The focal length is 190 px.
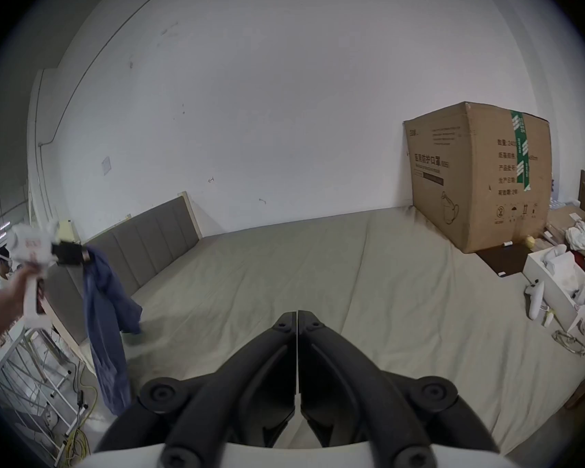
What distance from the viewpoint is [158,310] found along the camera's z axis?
0.611 metres

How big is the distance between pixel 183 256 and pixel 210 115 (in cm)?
94.1

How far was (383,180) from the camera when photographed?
3.377 ft

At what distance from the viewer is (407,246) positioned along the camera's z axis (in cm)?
64.4

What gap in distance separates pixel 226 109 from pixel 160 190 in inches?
34.65

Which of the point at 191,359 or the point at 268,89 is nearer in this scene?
the point at 191,359

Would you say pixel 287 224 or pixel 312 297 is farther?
pixel 287 224

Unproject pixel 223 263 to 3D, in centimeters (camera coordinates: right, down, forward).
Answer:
(-32.9, 14.2, 88.1)

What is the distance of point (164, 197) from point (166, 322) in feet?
3.985

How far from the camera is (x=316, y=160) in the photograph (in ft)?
3.501

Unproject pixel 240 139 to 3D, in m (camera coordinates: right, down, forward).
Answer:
(-0.325, -0.585, 1.096)

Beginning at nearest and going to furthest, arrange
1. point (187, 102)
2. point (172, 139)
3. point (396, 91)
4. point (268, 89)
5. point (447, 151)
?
point (447, 151)
point (396, 91)
point (268, 89)
point (187, 102)
point (172, 139)

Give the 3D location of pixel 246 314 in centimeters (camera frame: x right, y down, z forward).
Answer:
(-13.3, 23.2, 52.3)

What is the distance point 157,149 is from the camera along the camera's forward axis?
122.0 centimetres

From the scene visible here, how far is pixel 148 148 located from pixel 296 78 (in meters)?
1.283

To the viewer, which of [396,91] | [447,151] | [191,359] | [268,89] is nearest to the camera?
[191,359]

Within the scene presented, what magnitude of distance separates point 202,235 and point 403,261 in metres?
1.398

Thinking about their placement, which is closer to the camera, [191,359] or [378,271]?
[191,359]

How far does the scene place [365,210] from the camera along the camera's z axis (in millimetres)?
1122

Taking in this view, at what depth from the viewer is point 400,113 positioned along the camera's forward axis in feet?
2.770

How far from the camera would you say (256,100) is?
975mm

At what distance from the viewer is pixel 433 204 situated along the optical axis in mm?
747

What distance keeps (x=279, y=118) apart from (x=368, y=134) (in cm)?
51.5
